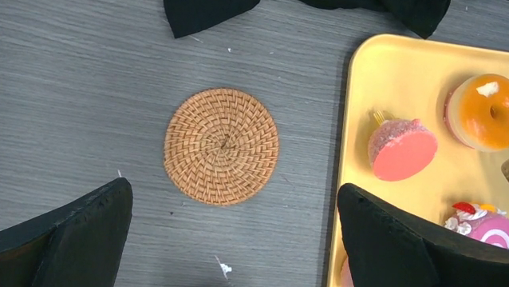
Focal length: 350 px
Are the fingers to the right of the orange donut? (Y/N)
N
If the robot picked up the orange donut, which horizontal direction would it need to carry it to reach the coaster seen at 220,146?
left
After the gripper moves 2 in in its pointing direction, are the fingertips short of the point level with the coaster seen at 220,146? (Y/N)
Y
